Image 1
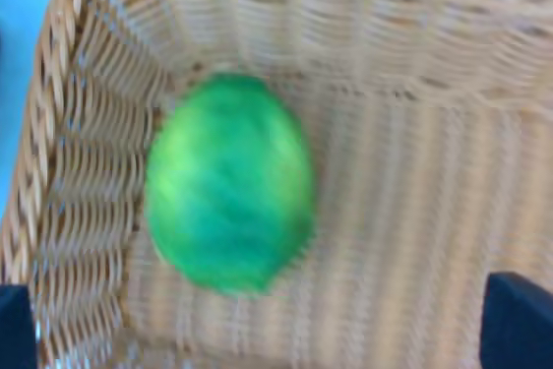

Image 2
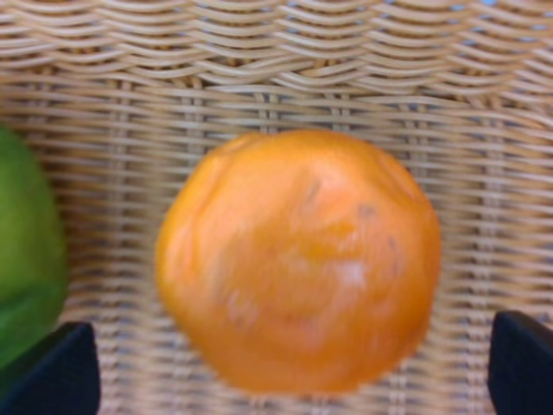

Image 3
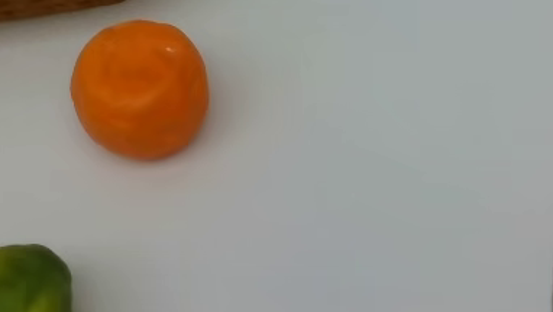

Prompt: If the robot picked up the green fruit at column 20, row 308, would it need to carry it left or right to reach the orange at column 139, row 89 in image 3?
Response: right

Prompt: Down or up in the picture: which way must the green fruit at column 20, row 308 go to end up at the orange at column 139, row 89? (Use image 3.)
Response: up

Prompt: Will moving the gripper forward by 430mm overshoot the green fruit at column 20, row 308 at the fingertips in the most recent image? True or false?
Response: true

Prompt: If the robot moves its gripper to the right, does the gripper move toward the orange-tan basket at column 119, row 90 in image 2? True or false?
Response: false

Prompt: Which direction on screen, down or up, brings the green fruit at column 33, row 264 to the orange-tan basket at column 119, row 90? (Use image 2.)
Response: up

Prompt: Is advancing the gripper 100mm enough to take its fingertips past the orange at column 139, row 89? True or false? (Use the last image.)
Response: false

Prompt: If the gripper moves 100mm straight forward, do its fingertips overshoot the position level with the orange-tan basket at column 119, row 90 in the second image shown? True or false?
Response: true

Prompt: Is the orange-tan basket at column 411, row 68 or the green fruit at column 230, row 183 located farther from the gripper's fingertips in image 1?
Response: the orange-tan basket

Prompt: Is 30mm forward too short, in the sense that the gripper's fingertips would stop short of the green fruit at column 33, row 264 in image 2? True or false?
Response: false

